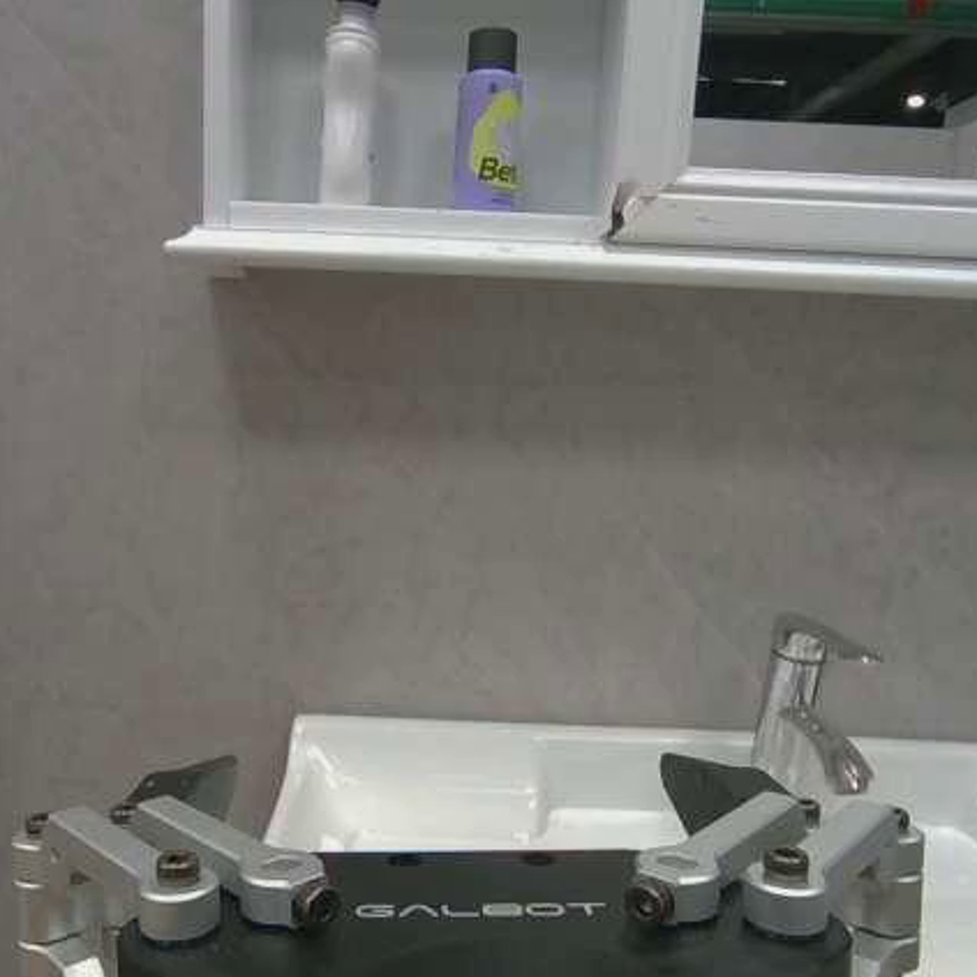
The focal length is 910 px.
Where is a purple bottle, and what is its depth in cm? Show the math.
Location: (488, 125)
Endpoints: (457, 117), (519, 120)
Size in pixels = √((519 − 457)² + (120 − 117)²) = 62 px
Actual size ≈ 4.2 cm
Distance = focal length × actual size ÷ size in pixels = 910 × 4.2 ÷ 62 = 61.6 cm
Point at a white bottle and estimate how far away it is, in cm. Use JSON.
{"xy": [349, 79], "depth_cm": 61.6}
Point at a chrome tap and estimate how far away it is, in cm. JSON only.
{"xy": [802, 645], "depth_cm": 67.2}
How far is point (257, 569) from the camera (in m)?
0.763
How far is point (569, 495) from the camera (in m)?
0.744
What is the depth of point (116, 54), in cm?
68.3
